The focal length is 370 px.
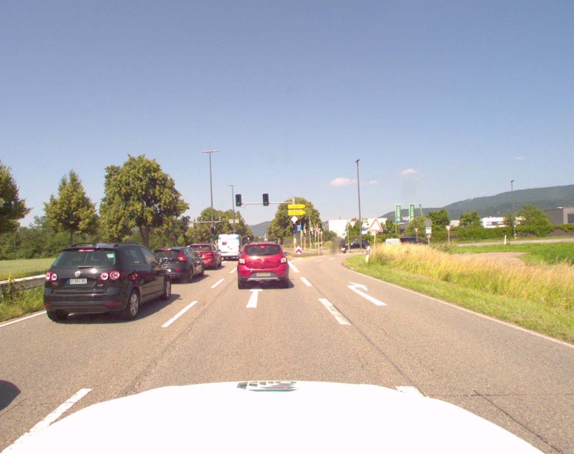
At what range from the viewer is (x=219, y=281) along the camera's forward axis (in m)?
14.4

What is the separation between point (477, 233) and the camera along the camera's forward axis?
6724 centimetres

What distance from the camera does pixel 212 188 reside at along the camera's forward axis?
42.7 m

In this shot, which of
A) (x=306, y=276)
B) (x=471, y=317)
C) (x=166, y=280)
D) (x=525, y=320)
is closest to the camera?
(x=525, y=320)

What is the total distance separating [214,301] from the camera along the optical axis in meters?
9.60

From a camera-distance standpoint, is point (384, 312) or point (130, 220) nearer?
point (384, 312)

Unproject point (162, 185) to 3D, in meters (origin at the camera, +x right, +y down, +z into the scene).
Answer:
(-21.28, -6.91, 60.83)

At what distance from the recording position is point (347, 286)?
12.2m

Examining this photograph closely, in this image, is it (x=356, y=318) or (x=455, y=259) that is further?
(x=455, y=259)

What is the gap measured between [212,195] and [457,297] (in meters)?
36.1

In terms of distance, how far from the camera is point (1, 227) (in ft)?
85.5

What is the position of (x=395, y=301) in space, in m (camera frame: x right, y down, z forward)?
(2.60, 1.81, 9.11)

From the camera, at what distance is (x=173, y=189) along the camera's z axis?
62.3m

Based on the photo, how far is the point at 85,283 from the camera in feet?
22.4

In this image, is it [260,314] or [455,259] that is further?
[455,259]

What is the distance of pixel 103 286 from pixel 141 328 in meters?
1.16

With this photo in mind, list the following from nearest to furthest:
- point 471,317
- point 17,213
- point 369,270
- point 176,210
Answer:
point 471,317
point 369,270
point 17,213
point 176,210

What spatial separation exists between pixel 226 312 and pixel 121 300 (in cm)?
223

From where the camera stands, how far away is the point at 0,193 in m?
25.7

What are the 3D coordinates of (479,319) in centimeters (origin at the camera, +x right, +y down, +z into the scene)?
(352, 170, 702)

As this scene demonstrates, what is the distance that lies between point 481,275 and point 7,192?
30.8 meters

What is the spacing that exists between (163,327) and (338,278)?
31.2 feet

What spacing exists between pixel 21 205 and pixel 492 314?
31.2 m
